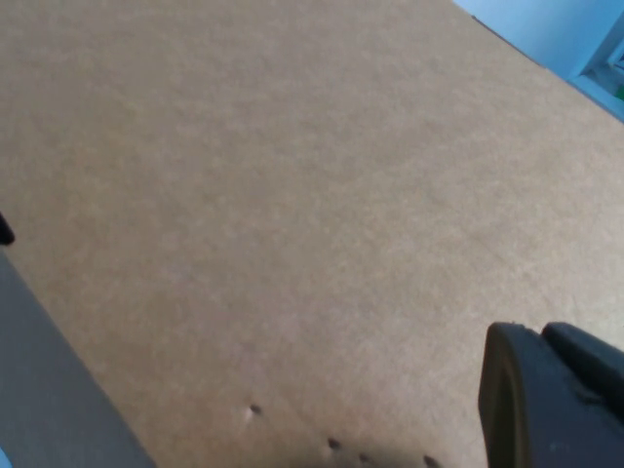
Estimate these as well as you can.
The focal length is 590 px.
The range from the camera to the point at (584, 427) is 7.3 cm.
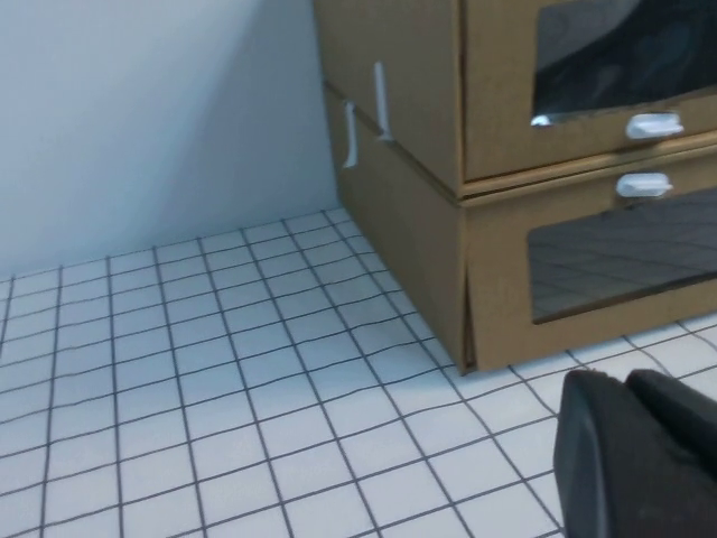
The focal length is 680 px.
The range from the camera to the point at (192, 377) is 55.3 cm.
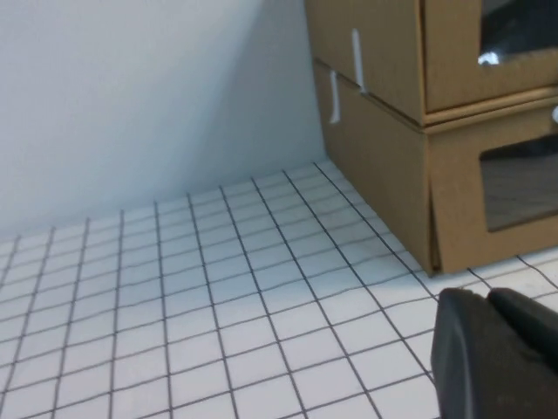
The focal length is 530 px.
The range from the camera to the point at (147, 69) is 72.5 cm.
